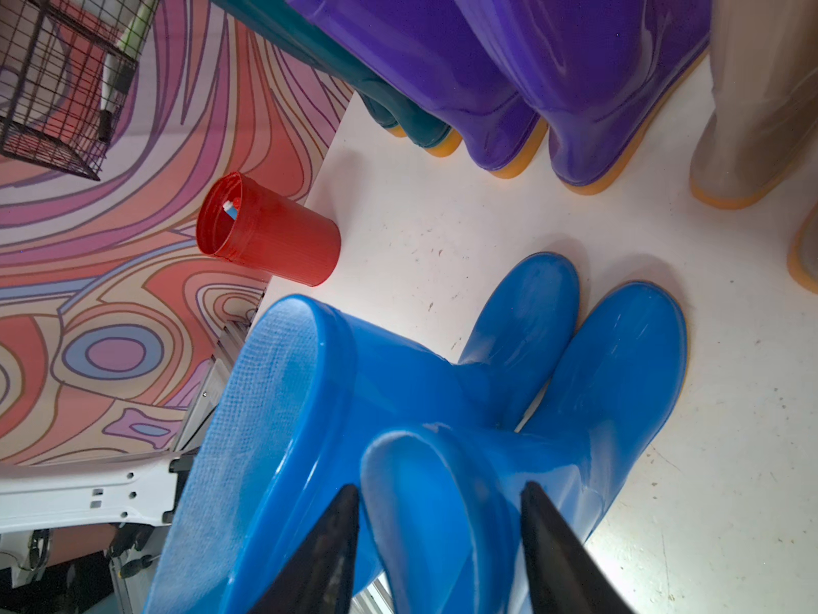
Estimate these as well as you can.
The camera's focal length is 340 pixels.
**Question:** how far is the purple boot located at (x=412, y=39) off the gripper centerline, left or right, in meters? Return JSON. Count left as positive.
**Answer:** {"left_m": 0.021}

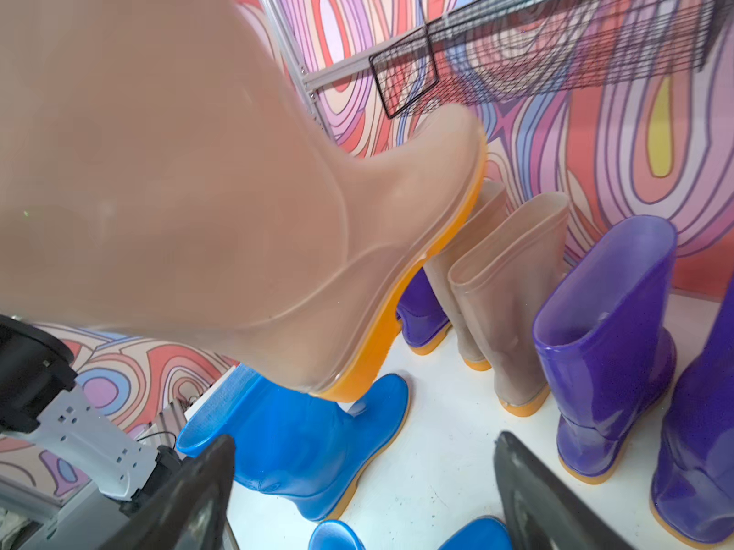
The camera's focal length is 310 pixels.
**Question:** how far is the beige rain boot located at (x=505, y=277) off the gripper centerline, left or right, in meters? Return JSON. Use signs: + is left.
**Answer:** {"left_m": -0.149}

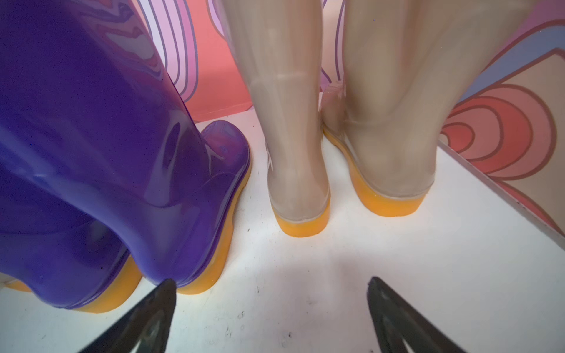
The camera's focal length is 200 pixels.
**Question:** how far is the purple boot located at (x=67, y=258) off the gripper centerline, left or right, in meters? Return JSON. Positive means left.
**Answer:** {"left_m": 0.156}

